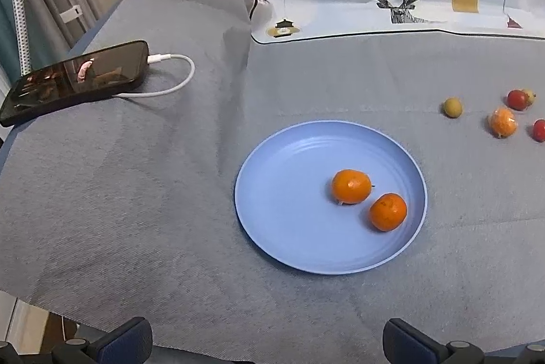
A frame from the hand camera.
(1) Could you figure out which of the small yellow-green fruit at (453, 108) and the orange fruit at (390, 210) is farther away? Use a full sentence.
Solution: Depth comparison of the small yellow-green fruit at (453, 108) and the orange fruit at (390, 210): the farther is the small yellow-green fruit.
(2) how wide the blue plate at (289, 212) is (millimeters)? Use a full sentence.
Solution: The width across the blue plate at (289, 212) works out to 200 millimeters.
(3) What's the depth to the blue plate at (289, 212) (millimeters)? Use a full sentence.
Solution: Looking through the camera, the blue plate at (289, 212) is about 370 millimeters away.
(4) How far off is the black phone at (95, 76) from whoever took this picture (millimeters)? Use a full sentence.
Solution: The camera is separated from the black phone at (95, 76) by 282 millimeters.
